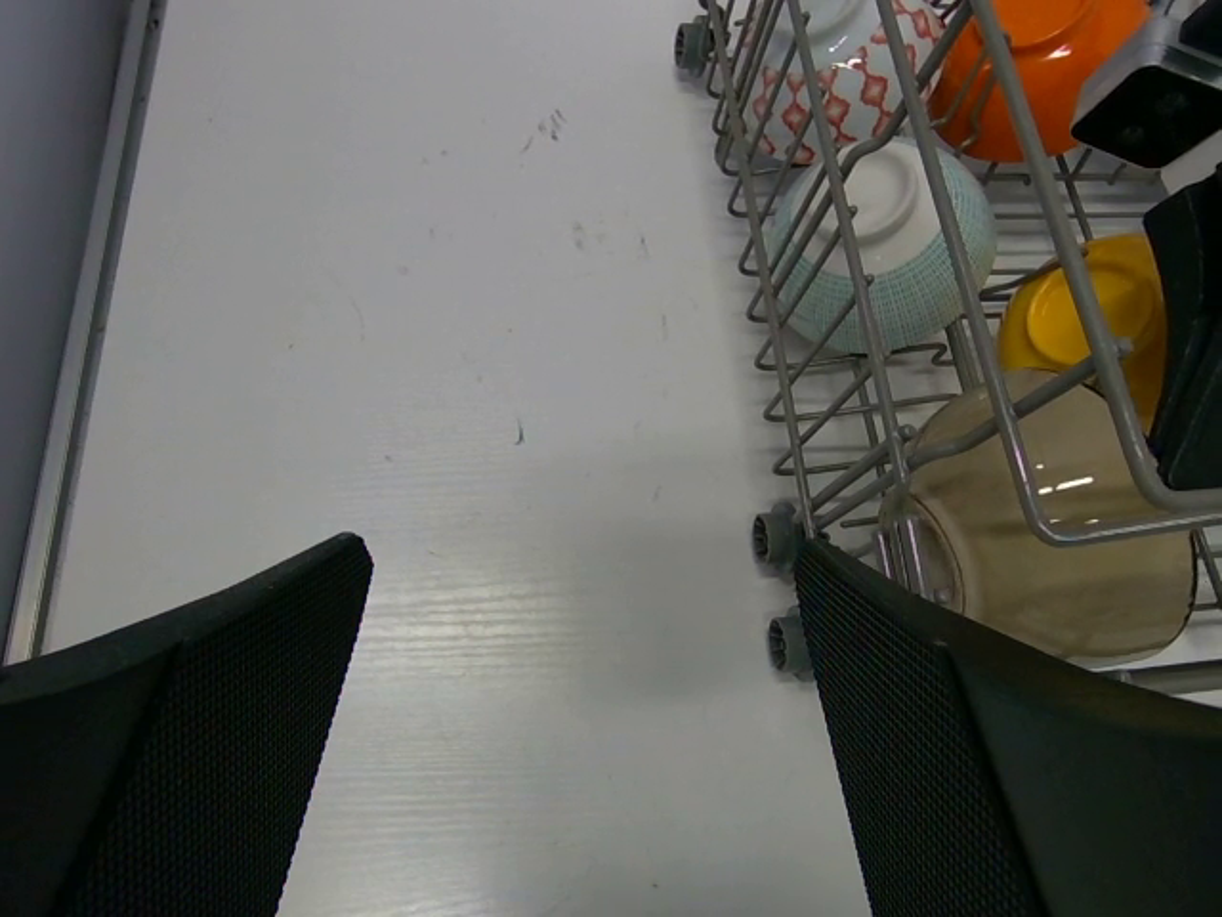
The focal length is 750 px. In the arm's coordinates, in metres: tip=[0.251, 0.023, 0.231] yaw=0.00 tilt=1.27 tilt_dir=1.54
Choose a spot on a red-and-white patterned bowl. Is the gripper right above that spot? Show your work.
Red-and-white patterned bowl: at (850, 48)
Spot straight below the gripper: (547, 677)
Gap right in the image ≈ 0.134 m
Gap up in the image ≈ 0.292 m
Image right, in the arm's axes = (cos(yaw), sin(yaw)) = (cos(0.00), sin(0.00)) = (1.000, 0.000)
Image up, in the arm's axes = (-sin(yaw), cos(yaw)) = (0.000, 1.000)
Move = gap right × image right + gap up × image up = 0.134 × (1.000, 0.000) + 0.292 × (0.000, 1.000) = (0.134, 0.292) m
New position = tip + move = (0.251, 0.023) + (0.134, 0.292) = (0.385, 0.315) m
Distance to move = √(0.134² + 0.292²) = 0.321 m
Lined up (within 0.02 m)? 0.321 ≥ 0.02, so no
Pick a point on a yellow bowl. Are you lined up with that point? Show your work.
Yellow bowl: at (1041, 335)
Spot straight below the gripper: (547, 677)
Gap right in the image ≈ 0.222 m
Gap up in the image ≈ 0.149 m
Image right, in the arm's axes = (cos(yaw), sin(yaw)) = (cos(0.00), sin(0.00)) = (1.000, 0.000)
Image up, in the arm's axes = (-sin(yaw), cos(yaw)) = (0.000, 1.000)
Move = gap right × image right + gap up × image up = 0.222 × (1.000, 0.000) + 0.149 × (0.000, 1.000) = (0.222, 0.149) m
New position = tip + move = (0.251, 0.023) + (0.222, 0.149) = (0.473, 0.172) m
Distance to move = √(0.222² + 0.149²) = 0.267 m
Lined up (within 0.02 m)? 0.267 ≥ 0.02, so no
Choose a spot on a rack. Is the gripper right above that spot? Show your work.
Rack: at (821, 381)
Spot straight below the gripper: (547, 677)
Gap right in the image ≈ 0.148 m
Gap up in the image ≈ 0.164 m
Image right, in the arm's axes = (cos(yaw), sin(yaw)) = (cos(0.00), sin(0.00)) = (1.000, 0.000)
Image up, in the arm's axes = (-sin(yaw), cos(yaw)) = (0.000, 1.000)
Move = gap right × image right + gap up × image up = 0.148 × (1.000, 0.000) + 0.164 × (0.000, 1.000) = (0.148, 0.164) m
New position = tip + move = (0.251, 0.023) + (0.148, 0.164) = (0.399, 0.187) m
Distance to move = √(0.148² + 0.164²) = 0.221 m
Lined up (within 0.02 m)? 0.221 ≥ 0.02, so no
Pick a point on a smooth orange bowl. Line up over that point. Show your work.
Smooth orange bowl: at (1062, 39)
Spot straight below the gripper: (547, 677)
Gap right in the image ≈ 0.244 m
Gap up in the image ≈ 0.304 m
Image right, in the arm's axes = (cos(yaw), sin(yaw)) = (cos(0.00), sin(0.00)) = (1.000, 0.000)
Image up, in the arm's axes = (-sin(yaw), cos(yaw)) = (0.000, 1.000)
Move = gap right × image right + gap up × image up = 0.244 × (1.000, 0.000) + 0.304 × (0.000, 1.000) = (0.244, 0.304) m
New position = tip + move = (0.251, 0.023) + (0.244, 0.304) = (0.495, 0.327) m
Distance to move = √(0.244² + 0.304²) = 0.390 m
Already lined up (within 0.02 m)? 0.390 ≥ 0.02, so no
